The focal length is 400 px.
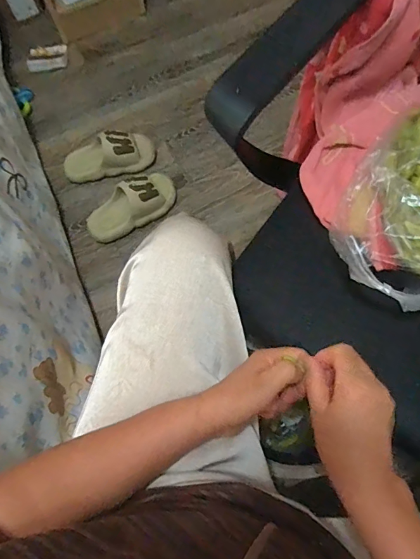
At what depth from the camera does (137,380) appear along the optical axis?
1.356 feet

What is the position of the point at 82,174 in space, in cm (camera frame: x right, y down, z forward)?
(-32.4, -26.6, 102.7)

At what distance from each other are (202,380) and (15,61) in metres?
1.291

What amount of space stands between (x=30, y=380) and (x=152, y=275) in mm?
281

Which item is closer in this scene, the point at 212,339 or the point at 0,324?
the point at 212,339

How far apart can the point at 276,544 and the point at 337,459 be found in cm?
8.2

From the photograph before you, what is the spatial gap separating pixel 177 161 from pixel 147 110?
194 millimetres

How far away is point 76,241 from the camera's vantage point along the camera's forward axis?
3.361ft

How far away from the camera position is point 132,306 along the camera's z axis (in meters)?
0.441

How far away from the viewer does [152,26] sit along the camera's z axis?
1220 millimetres

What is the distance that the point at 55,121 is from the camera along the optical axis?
113.5cm

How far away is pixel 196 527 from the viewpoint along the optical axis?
0.923 ft

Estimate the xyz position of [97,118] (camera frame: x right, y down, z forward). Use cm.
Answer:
(-30.8, -44.1, 111.4)

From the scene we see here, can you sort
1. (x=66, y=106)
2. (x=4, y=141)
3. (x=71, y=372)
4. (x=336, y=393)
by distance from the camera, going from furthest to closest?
(x=66, y=106) → (x=4, y=141) → (x=71, y=372) → (x=336, y=393)

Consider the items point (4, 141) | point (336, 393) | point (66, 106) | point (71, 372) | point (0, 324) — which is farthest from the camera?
point (66, 106)

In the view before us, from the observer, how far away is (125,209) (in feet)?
3.185

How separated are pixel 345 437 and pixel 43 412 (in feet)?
1.386

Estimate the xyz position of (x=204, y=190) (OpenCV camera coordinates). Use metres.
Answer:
(-0.014, -0.224, 1.016)

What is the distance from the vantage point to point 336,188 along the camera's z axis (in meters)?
0.476

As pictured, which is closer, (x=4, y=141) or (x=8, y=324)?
(x=8, y=324)

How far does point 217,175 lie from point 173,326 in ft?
2.291

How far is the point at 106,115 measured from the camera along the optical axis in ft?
3.682

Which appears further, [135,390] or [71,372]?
[71,372]
